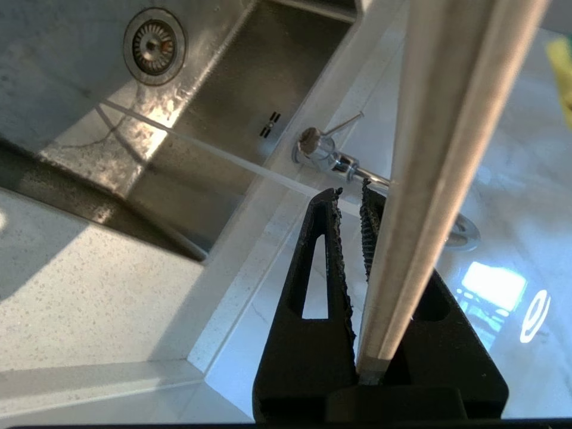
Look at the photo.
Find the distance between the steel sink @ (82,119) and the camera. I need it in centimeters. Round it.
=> 56 cm.
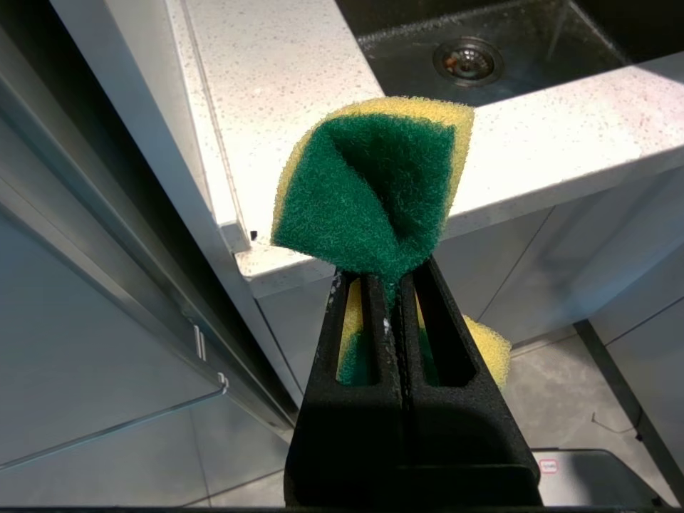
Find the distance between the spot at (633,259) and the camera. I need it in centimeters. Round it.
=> 74 cm.
